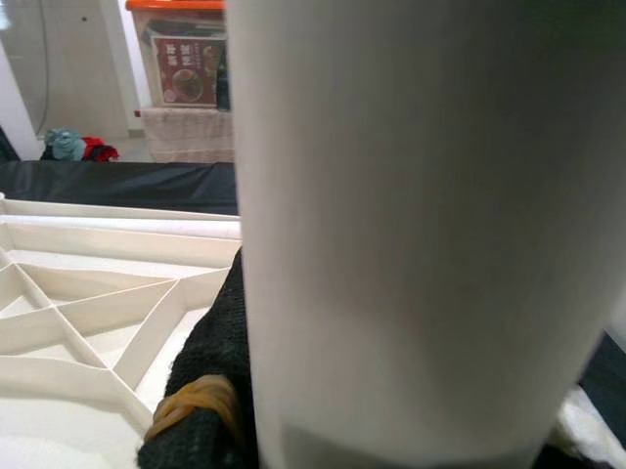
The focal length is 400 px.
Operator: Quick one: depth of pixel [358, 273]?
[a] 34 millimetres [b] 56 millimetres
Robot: [b] 56 millimetres
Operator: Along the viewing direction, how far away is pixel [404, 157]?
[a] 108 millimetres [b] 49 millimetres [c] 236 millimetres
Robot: [b] 49 millimetres
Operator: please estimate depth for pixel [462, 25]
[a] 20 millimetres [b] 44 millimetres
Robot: [b] 44 millimetres
